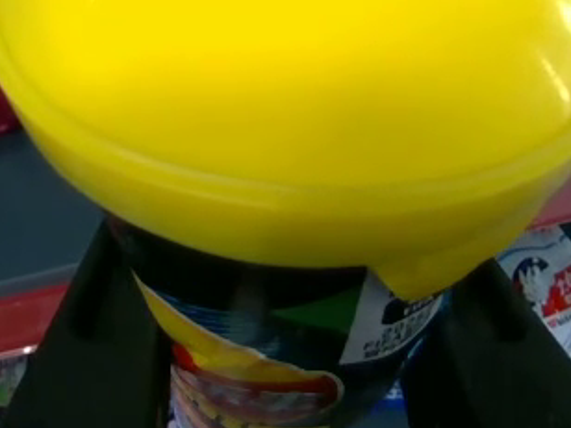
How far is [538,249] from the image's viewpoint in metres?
0.791

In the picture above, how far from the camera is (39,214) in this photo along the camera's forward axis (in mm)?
393

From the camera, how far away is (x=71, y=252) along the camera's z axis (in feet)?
1.197

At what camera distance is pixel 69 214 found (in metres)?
0.390

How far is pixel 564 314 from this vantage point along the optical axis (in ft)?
2.458

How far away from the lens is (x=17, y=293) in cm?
34.4

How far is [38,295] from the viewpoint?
1.123ft
